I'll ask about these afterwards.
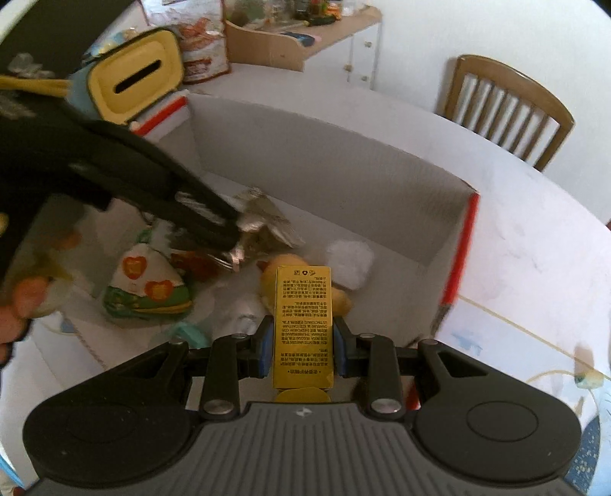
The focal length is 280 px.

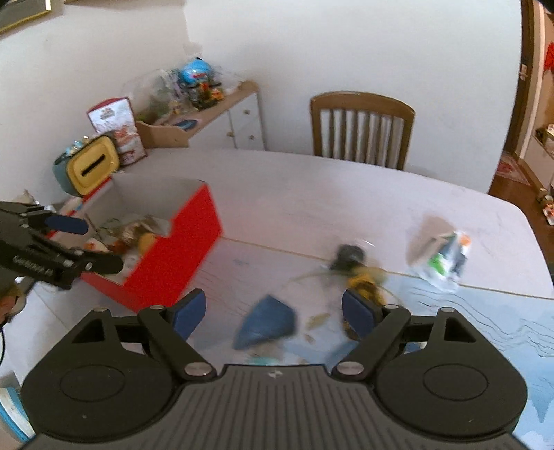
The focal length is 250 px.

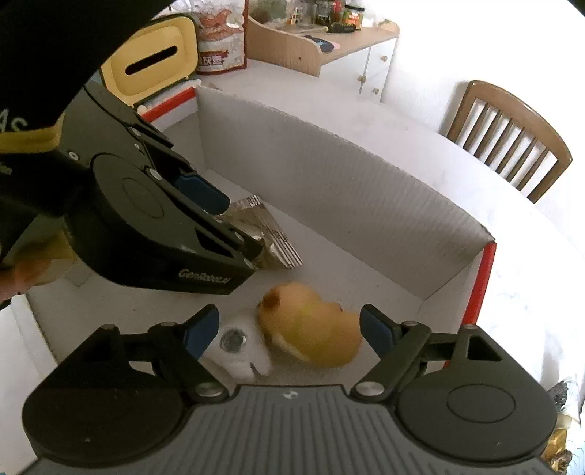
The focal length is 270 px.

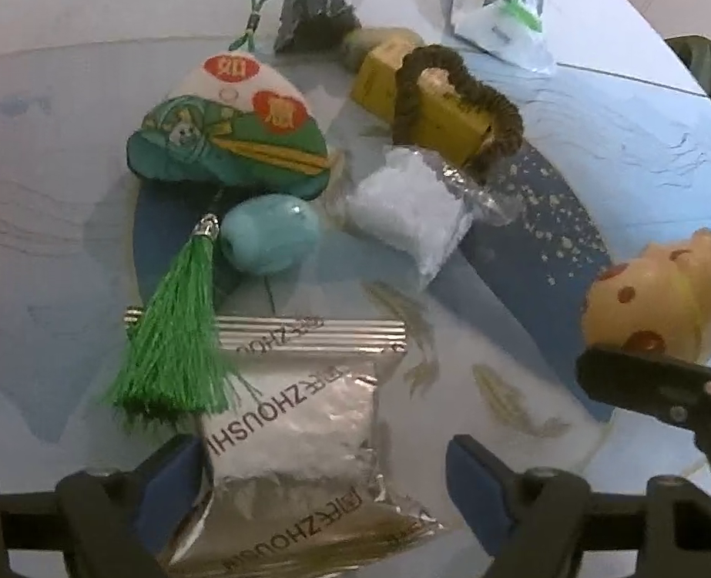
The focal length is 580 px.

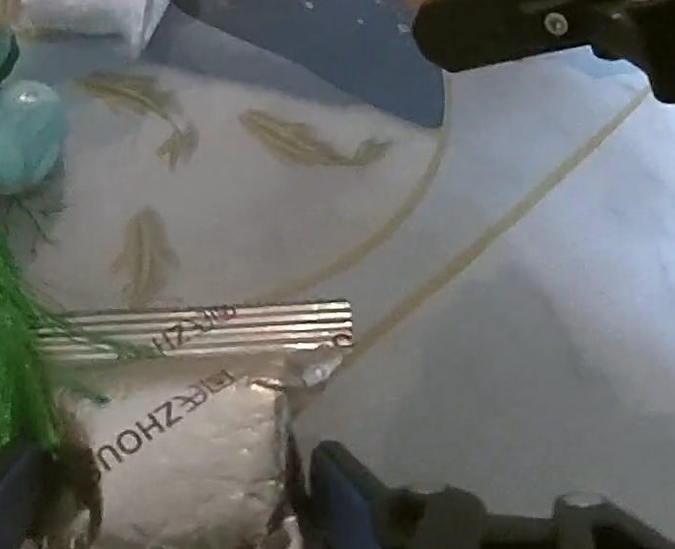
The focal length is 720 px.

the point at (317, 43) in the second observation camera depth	873 millimeters
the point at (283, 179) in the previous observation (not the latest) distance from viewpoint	225 millimeters
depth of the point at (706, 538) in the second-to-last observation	74 millimeters
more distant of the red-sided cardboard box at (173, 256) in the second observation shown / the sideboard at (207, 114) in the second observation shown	The sideboard
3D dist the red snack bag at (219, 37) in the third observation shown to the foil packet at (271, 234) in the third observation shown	404 millimeters
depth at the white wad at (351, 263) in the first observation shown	238 millimeters
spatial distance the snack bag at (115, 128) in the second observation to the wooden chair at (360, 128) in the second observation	954 millimeters
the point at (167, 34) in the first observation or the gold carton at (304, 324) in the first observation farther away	The point at (167, 34) in the first observation
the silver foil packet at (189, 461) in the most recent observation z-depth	130 millimeters
